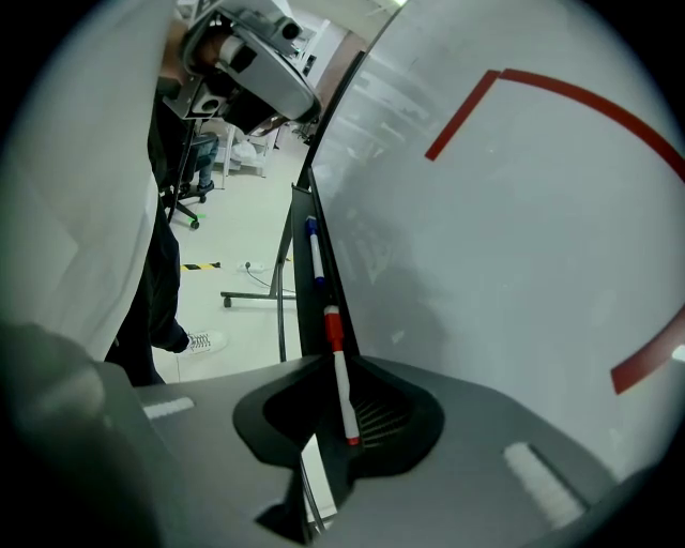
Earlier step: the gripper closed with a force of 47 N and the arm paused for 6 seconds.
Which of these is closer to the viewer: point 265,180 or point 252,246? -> Point 252,246
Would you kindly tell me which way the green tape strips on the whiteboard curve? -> The strips are red, not green.
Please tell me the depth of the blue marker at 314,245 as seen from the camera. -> Roughly 194 mm
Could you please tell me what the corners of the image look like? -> Dark, with rounded vignetting
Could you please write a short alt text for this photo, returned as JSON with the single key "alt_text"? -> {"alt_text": "Wide-angle gripper view of markers resting on the ledge of a whiteboard in an indoor workspace"}
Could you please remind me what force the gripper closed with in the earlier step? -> The gripper closed with a force of 47 N.
